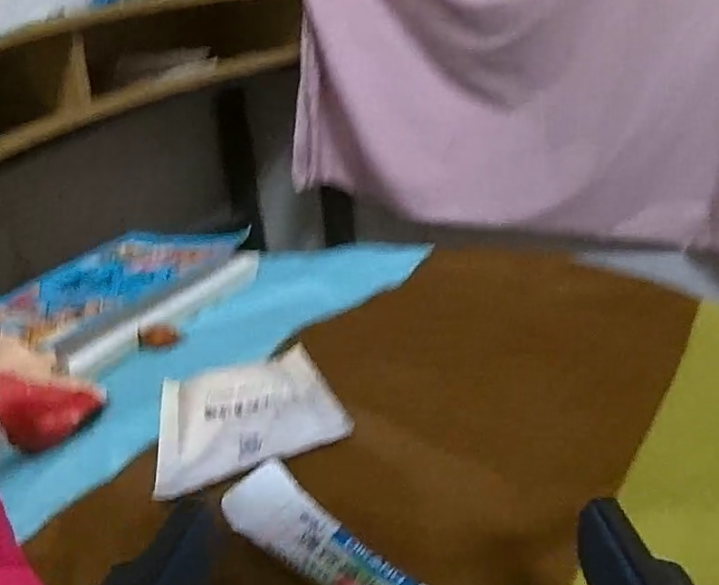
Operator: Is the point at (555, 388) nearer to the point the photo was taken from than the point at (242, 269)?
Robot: Yes
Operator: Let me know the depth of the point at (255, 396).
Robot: About 19.4cm from the camera.
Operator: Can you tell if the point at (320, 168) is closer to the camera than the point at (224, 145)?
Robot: Yes
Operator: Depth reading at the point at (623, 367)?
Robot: Somewhere near 19.2cm.
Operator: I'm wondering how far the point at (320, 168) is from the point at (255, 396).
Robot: roughly 92.6cm
